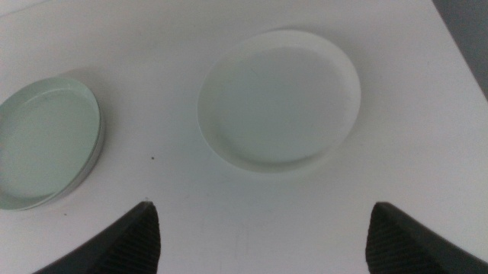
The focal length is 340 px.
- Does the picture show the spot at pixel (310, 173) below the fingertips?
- No.
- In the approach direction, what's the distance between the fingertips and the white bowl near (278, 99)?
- 29.5 centimeters.
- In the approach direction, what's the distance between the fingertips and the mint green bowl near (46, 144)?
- 32.5 centimeters.
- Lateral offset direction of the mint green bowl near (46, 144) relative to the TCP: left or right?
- Left.
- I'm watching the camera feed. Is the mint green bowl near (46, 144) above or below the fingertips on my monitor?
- Above.
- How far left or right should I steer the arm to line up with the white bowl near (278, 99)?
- Right: 3.3 centimeters.
